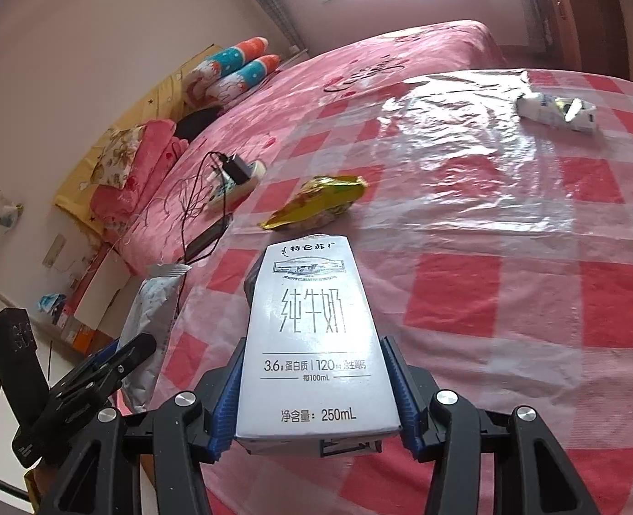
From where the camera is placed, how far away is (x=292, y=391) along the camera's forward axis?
87 millimetres

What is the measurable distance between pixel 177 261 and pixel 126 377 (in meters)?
0.505

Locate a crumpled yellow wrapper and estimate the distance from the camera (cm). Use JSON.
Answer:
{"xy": [318, 196], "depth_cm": 23.4}

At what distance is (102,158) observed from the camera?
4.104 feet

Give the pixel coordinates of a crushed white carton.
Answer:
(555, 109)

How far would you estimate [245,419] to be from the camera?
0.255 ft

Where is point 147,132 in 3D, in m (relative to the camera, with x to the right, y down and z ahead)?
(-0.996, -0.748, 1.328)

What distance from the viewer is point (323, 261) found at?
0.150 metres

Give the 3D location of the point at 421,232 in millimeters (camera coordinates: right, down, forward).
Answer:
(77, -19, 196)

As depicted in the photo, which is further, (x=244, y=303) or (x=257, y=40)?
(x=257, y=40)

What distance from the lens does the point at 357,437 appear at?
74 millimetres

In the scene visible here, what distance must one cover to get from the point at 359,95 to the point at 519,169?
0.328 metres

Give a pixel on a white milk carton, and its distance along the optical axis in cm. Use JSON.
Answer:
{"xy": [313, 341], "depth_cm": 10.6}

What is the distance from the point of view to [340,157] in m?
0.321

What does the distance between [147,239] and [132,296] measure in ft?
2.992

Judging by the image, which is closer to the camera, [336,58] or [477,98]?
[477,98]

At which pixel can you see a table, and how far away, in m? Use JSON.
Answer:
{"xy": [523, 254], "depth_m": 0.143}

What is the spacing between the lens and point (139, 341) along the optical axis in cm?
17.6

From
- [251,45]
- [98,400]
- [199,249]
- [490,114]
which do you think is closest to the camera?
[98,400]

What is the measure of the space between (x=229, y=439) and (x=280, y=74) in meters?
2.252

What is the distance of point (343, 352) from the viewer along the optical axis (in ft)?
0.332
